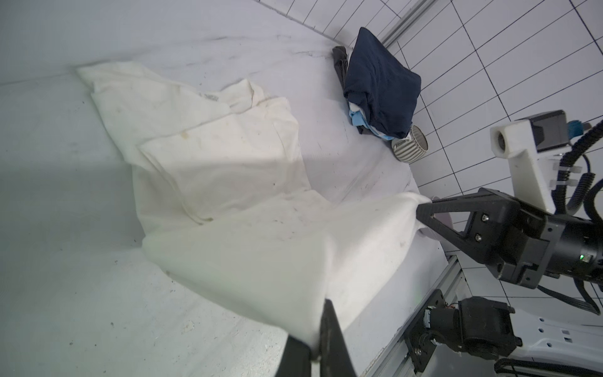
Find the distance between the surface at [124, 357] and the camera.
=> about 7.0 in
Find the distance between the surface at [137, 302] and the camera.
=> about 7.6 in
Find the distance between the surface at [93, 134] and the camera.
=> about 8.2 in
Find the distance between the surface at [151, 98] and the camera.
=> about 9.9 in
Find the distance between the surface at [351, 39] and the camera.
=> about 26.0 in
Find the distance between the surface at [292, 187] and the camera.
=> about 13.3 in
